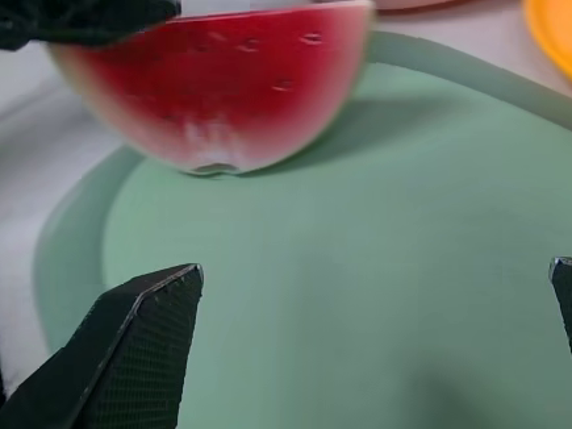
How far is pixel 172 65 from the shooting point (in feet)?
0.664

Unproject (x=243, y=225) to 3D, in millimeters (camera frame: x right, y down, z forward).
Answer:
(-16, 4, 204)

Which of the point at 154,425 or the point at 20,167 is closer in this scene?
the point at 154,425

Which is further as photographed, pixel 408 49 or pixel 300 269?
pixel 408 49

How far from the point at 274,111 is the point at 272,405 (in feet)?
0.369

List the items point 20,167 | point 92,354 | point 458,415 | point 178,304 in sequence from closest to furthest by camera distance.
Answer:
1. point 92,354
2. point 178,304
3. point 458,415
4. point 20,167

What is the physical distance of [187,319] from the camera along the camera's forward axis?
9.5cm

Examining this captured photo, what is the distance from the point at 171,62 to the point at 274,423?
5.33 inches

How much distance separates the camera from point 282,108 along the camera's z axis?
0.677ft

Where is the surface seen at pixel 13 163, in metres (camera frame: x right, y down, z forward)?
(-0.149, -0.027, 0.297)

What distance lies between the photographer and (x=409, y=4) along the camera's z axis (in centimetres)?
26.7

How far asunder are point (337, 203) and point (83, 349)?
139 mm

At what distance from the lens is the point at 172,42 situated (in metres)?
0.198

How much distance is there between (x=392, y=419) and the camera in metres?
0.135

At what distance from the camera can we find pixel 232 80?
203 millimetres

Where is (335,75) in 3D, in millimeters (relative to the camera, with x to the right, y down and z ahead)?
(19, -53, 199)

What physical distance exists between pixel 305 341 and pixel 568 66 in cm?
14.2

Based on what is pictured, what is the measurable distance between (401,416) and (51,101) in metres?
0.293

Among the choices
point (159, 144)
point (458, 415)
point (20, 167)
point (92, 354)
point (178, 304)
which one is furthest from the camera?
point (20, 167)

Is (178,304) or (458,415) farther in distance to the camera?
(458,415)

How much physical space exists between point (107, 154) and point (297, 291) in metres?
0.146

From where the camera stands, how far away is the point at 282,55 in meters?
0.197

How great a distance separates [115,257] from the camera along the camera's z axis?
213 mm
